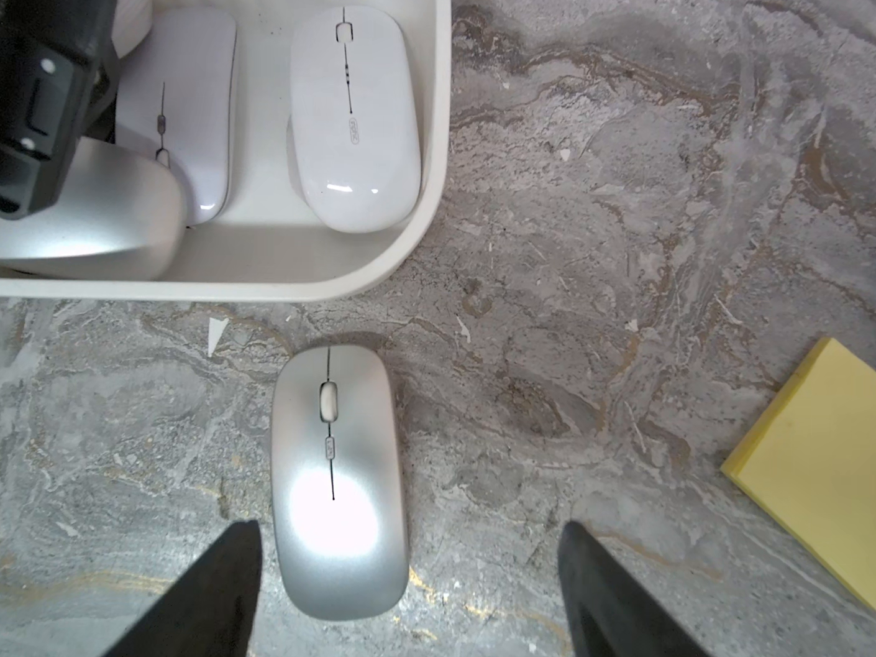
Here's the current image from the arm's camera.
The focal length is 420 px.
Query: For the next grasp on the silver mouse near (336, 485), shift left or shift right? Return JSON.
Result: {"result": "left"}
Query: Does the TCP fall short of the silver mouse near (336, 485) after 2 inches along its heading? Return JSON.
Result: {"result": true}
